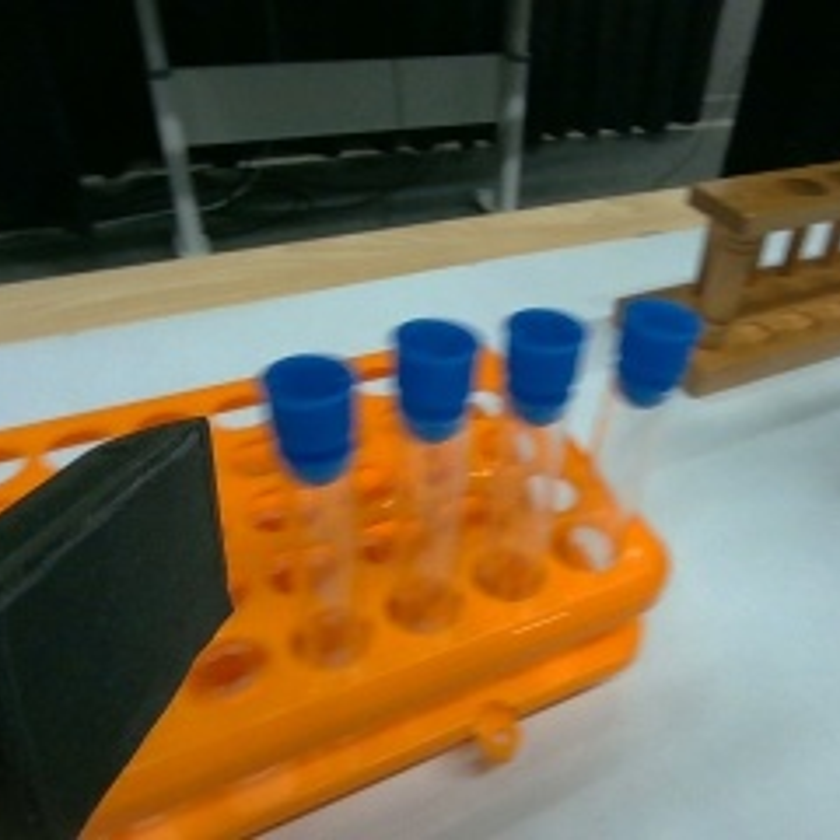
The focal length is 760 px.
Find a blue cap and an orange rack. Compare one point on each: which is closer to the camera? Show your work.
Blue cap: pixel (309, 379), depth ≈ 13.0 cm
Orange rack: pixel (285, 729), depth ≈ 15.7 cm
Depths: 13.0 < 15.7
Closer to the camera: blue cap
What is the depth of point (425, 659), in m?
0.168
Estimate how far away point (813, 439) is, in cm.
32.1
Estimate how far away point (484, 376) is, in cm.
25.7
